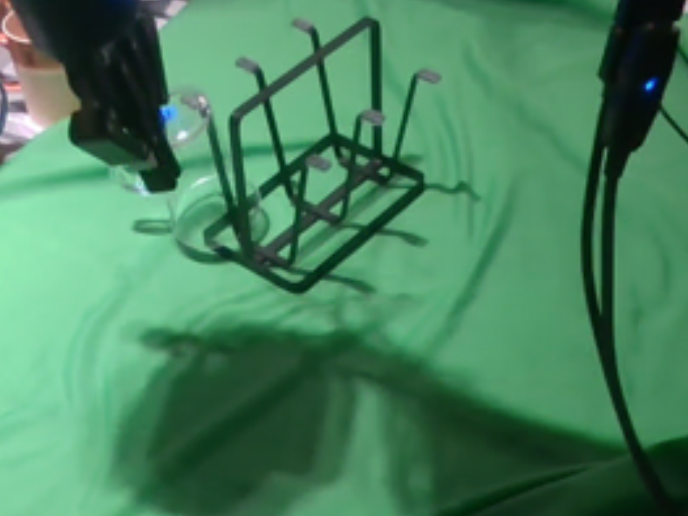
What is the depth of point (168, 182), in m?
0.829
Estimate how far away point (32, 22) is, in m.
0.723
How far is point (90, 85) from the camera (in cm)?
74.3
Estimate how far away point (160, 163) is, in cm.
81.8
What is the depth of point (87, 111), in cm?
74.5
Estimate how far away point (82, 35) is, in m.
0.723
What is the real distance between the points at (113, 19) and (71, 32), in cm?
2.6
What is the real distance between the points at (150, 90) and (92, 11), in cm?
9.0
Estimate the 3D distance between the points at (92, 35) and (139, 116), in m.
0.070
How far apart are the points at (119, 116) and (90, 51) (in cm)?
6.4
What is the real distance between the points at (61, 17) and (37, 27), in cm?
1.9
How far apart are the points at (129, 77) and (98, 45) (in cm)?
3.8
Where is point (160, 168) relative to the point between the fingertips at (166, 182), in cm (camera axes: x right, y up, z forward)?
0.0, 0.4, -2.7
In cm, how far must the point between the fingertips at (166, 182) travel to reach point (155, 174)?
2.9
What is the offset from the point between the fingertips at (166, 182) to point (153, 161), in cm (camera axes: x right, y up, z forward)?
-0.5, 0.8, -3.2
